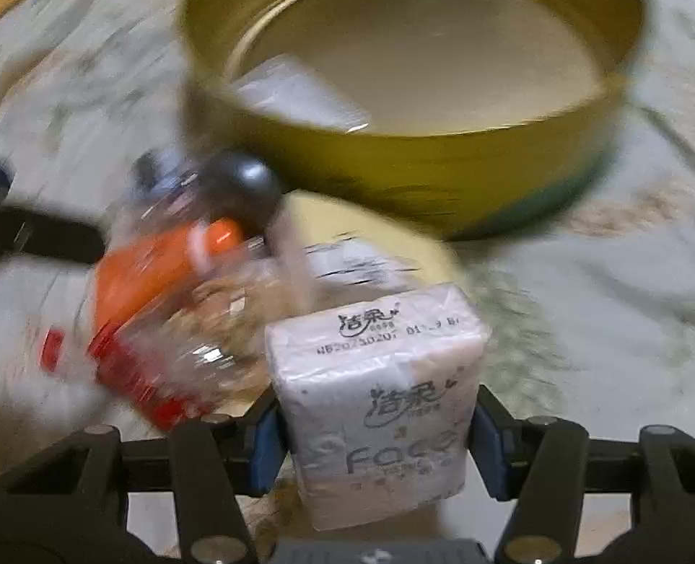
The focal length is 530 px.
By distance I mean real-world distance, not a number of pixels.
Question: Please give distance of pixel (414, 513) from pixel (471, 12).
Answer: As the crow flies, pixel (414, 513) to pixel (471, 12) is 12.9 in.

Question: What depth would a depth sensor at the camera report for the white tissue pack at (383, 384)? Answer "can't see it" if you can't see it.
Answer: The range from the camera to the white tissue pack at (383, 384) is 4.2 in.

Question: Which one is closer up, pixel (600, 349) or pixel (541, 503)?
Answer: Of pixel (600, 349) and pixel (541, 503), the lower depth value goes to pixel (541, 503).

Question: Locate the tin with one point. Answer "can't see it" if you can't see it.
Answer: (527, 166)

